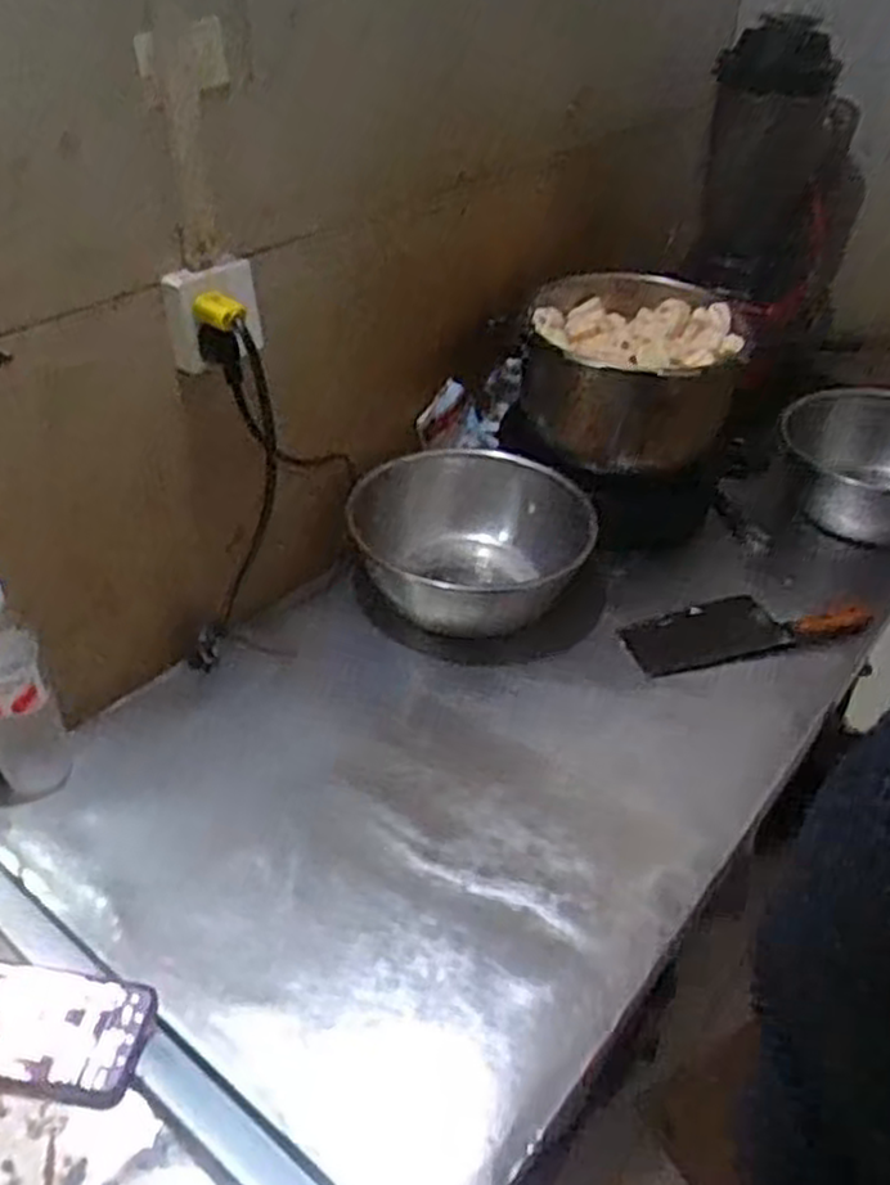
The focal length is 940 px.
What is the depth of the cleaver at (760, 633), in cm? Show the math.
Edge pixels: (631, 657), (863, 607)
True span ≈ 29.4 cm
Apparent span = sqrt((863 - 631)^2 + (657 - 607)^2) = 237 px
Depth = focal length * true span / apparent span = 940 * 29.4 / 237 = 116.6 cm
